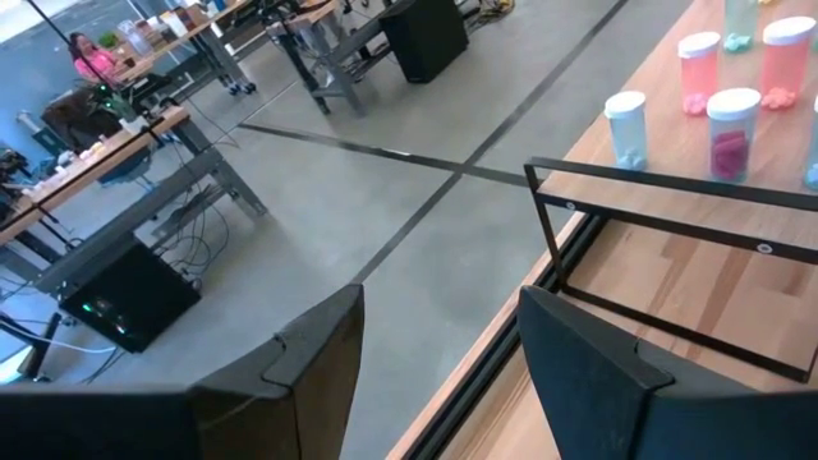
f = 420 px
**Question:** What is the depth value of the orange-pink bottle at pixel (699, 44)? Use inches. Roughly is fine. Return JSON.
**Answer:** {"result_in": 12}

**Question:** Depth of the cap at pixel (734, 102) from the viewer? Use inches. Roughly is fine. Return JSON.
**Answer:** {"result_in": 10}

